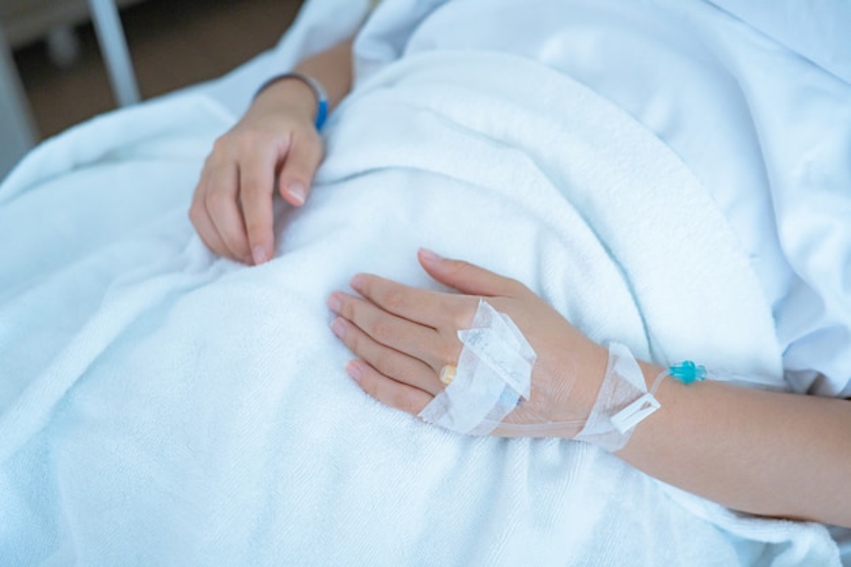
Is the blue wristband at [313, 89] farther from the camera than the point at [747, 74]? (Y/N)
Y
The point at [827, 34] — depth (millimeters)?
679 millimeters
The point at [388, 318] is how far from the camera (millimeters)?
678 millimeters
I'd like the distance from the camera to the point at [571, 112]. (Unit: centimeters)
72.8 centimeters
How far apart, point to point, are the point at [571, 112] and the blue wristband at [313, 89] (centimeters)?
25.7 centimeters
